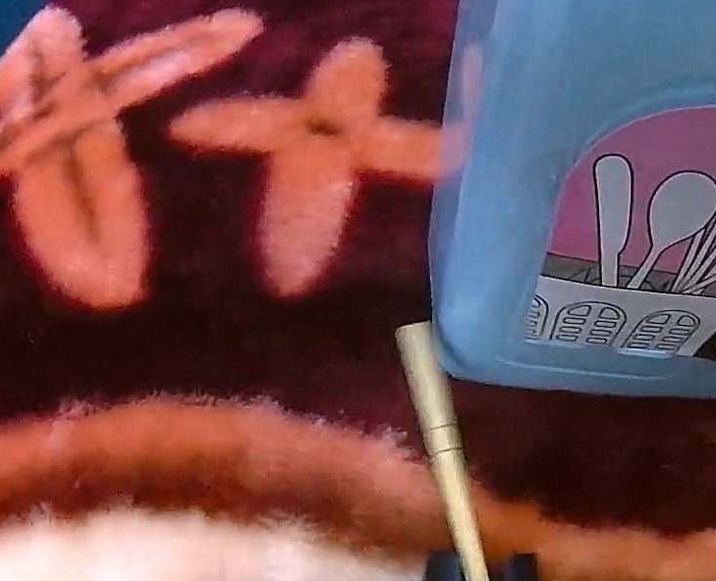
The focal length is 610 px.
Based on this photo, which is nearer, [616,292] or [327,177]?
[616,292]

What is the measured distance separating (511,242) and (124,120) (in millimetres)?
155

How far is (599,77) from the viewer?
0.233ft

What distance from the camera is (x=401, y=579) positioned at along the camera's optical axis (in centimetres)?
11.5

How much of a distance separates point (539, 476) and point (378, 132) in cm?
11.5

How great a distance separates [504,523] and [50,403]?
11.7 cm

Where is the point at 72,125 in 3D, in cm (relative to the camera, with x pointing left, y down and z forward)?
(10.6, -6.4, 20.0)

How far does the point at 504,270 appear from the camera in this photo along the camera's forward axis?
0.358ft

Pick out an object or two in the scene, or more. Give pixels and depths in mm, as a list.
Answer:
- blue utensil box (657, 155): 79 mm

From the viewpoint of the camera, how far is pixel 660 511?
4.72 inches

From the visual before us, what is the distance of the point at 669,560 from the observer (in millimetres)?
112

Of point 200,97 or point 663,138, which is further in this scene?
point 200,97

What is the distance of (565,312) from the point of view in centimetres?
11.5

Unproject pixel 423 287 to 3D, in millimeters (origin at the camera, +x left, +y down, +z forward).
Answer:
(-17, -1, 157)

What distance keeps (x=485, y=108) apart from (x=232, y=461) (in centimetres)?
9.2

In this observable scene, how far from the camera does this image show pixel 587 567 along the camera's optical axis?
114 millimetres

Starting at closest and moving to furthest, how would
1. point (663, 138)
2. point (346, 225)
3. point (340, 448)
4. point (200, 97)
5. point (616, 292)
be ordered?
point (663, 138) → point (616, 292) → point (340, 448) → point (346, 225) → point (200, 97)

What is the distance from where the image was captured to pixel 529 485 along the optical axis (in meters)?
0.126
